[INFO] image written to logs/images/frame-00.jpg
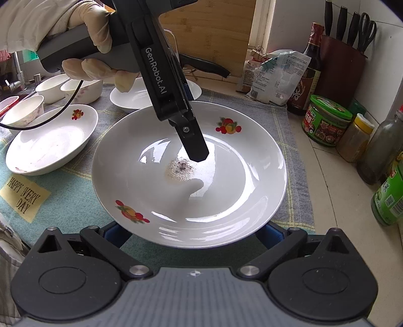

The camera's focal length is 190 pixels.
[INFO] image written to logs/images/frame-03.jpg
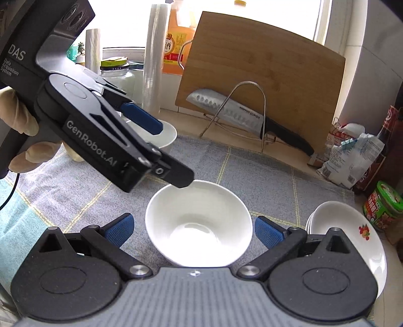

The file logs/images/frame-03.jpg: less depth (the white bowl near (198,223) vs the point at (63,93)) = the point at (63,93)
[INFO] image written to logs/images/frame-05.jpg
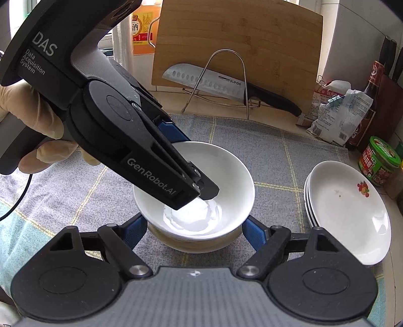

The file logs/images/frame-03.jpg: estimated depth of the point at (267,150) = 0.423 m
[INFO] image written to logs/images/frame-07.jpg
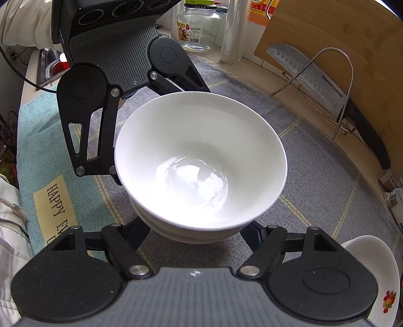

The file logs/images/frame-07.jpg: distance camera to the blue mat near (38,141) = 0.216 m
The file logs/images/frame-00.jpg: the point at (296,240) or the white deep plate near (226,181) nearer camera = the point at (296,240)
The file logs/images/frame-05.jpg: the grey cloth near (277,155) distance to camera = 0.315 m
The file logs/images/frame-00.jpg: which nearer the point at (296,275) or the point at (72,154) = the point at (296,275)
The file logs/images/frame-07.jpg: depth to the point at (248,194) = 0.121 m
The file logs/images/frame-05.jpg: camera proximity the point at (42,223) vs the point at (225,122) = the point at (42,223)
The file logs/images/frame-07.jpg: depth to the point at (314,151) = 0.247 m
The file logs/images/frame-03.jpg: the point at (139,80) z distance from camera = 0.488 m
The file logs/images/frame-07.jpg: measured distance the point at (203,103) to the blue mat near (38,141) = 0.267 m
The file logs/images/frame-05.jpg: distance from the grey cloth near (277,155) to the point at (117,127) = 0.304 m
